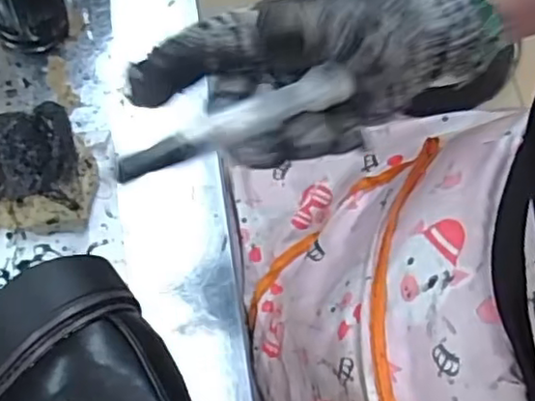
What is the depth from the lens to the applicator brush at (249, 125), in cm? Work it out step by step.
Opposite edges: (115, 176), (351, 77)
True span across the line of sight ≈ 12.1 cm
Apparent span = √((351 - 115)² + (176 - 77)²) = 256 px
Focal length ≈ 640 px
Depth = focal length · true span / apparent span = 640 · 12.1 / 256 = 30.2 cm
